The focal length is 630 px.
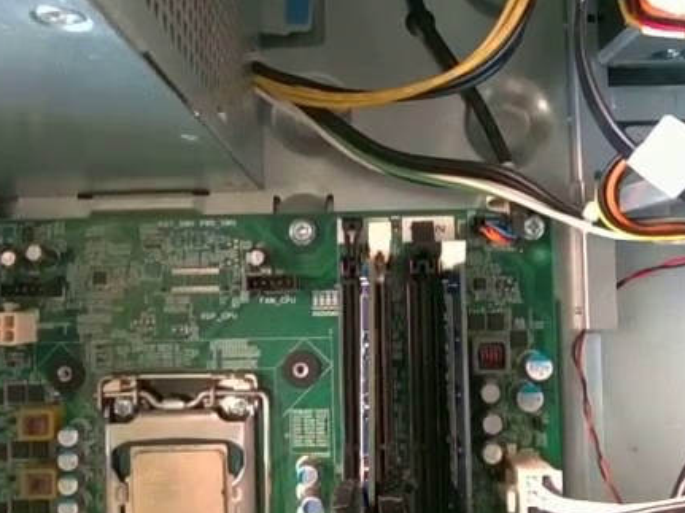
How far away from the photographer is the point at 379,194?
0.211 m

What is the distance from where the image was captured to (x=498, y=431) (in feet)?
0.611

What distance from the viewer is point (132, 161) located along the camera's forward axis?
158 millimetres

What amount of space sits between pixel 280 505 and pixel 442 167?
11.7 centimetres

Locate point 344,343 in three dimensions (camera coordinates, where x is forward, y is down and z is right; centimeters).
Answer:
(19.1, 2.7, 0.0)

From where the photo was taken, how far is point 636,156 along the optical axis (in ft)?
0.454

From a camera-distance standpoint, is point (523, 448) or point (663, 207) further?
point (523, 448)

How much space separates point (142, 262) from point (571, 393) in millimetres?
146

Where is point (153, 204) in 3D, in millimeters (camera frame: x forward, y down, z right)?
(206, -17, -62)

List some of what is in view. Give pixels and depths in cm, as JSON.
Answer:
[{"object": "grey power supply box", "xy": [18, 62], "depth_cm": 8.7}, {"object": "green motherboard", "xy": [208, 302], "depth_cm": 20.0}, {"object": "square processor", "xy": [178, 496], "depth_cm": 19.2}]

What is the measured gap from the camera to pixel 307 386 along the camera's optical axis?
19.8cm

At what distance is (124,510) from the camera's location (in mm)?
192

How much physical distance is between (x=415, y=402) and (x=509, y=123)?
9.8 cm

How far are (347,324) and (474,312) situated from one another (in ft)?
0.135

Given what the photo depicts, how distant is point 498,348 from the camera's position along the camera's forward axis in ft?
0.631

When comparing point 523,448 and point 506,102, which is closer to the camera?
point 523,448

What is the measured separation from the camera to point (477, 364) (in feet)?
0.626
